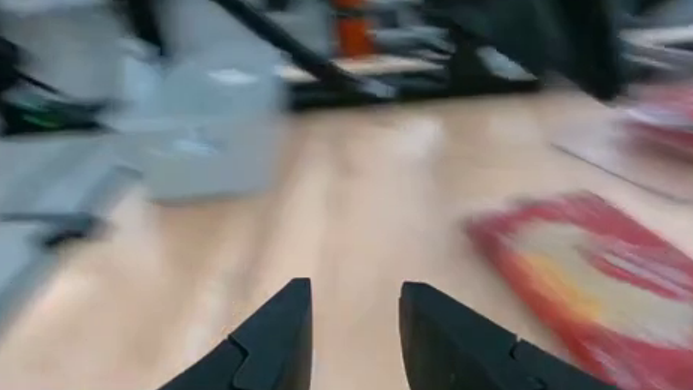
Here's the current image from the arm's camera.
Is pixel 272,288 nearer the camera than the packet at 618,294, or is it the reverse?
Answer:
the packet at 618,294
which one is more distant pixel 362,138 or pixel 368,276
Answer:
pixel 362,138
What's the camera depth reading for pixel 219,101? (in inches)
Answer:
22.3 inches
